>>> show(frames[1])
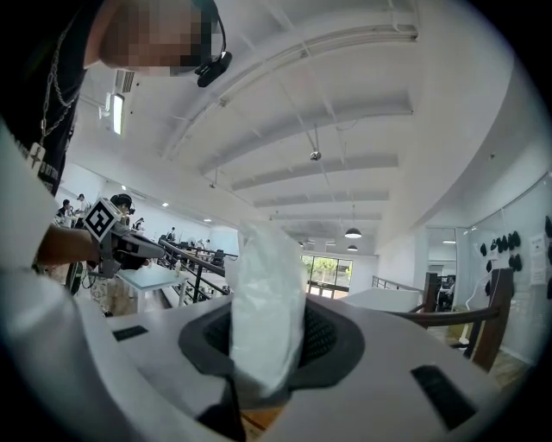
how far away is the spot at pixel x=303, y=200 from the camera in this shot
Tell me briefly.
Somewhere near 5.01 m.

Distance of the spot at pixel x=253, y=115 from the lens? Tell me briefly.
Depth: 2.10 m.

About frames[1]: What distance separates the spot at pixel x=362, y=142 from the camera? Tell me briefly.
The camera is 2.24 m from the spot at pixel x=362, y=142.

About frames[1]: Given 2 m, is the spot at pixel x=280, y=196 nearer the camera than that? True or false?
False.

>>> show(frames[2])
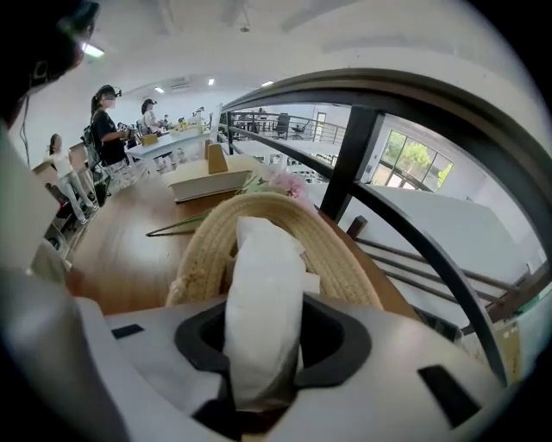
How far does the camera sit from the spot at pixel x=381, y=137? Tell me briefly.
5.18 m.

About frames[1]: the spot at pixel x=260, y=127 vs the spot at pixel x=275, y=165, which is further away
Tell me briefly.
the spot at pixel x=275, y=165

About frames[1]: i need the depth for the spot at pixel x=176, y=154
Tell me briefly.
Roughly 3.06 m.

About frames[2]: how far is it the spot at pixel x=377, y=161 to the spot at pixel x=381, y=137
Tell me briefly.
1.32 m

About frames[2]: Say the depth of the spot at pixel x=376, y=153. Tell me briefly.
Somewhere near 5.73 m.

